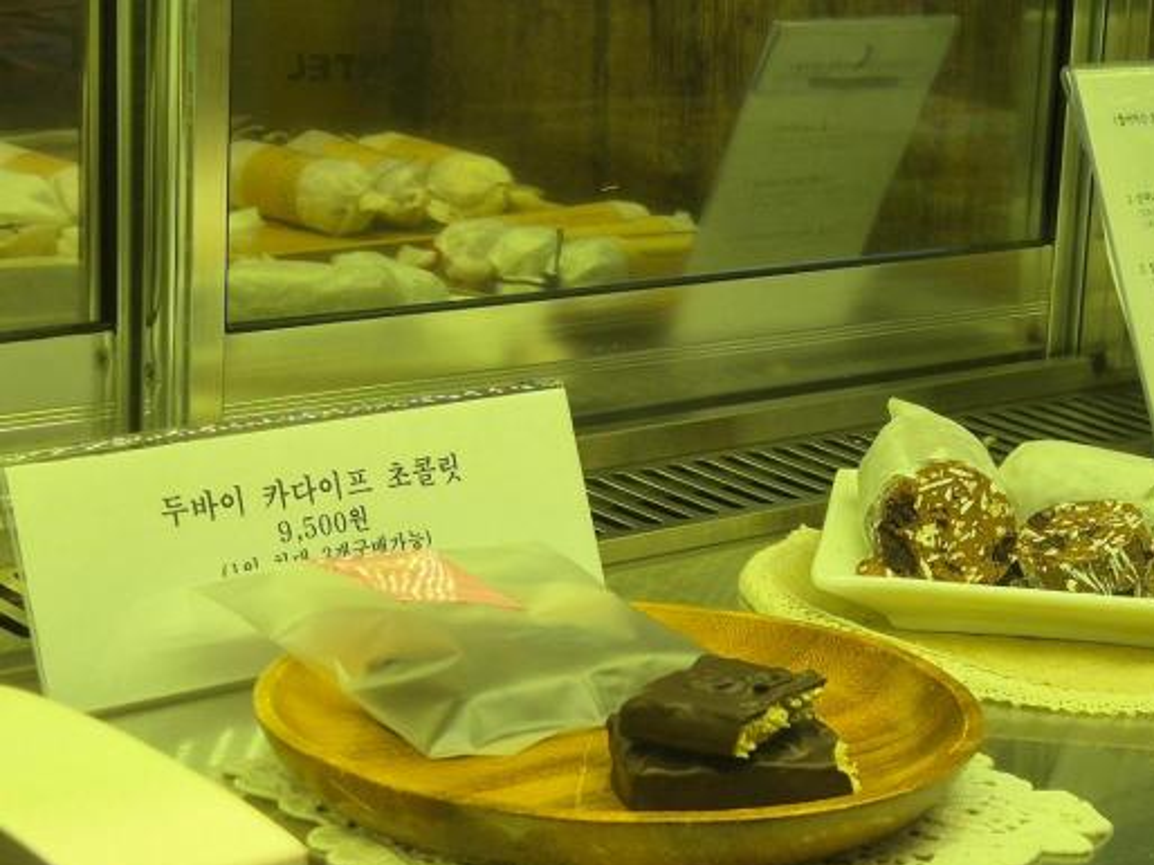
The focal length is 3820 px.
Operator: Camera-wise, the white rectangular ceramic dish at (x=1024, y=601) or the chocolate bar at (x=733, y=776), which is closer?
Robot: the chocolate bar
Operator: Given the surface at (x=717, y=333) and the round cork mat at (x=1103, y=668), return the one closer to the camera.
Robot: the round cork mat at (x=1103, y=668)
Operator: What's the camera depth reading for the wooden serving plate at (x=578, y=794)? (in metres)
Robot: 1.24 m
Operator: Depth reading at the wrapped pastry at (x=461, y=643)? (in metres)
Robot: 1.27 m
Operator: What's the camera depth reading for the surface at (x=214, y=486)? (in metres)
Robot: 1.35 m
Operator: What's the distance between the round cork mat at (x=1103, y=668) and the wrapped pastry at (x=461, y=643)? (in metres)
Robot: 0.28 m
